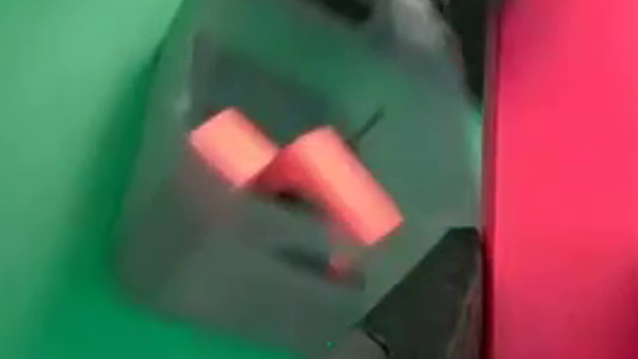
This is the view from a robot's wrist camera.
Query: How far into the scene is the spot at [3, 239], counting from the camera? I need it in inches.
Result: around 11 inches
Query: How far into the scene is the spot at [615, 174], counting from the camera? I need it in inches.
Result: around 4 inches
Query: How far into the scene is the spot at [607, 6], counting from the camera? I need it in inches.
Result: around 4 inches
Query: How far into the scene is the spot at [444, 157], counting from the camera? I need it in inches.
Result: around 14 inches
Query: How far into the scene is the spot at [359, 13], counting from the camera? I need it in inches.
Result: around 16 inches
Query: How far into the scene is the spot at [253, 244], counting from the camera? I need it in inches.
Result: around 11 inches
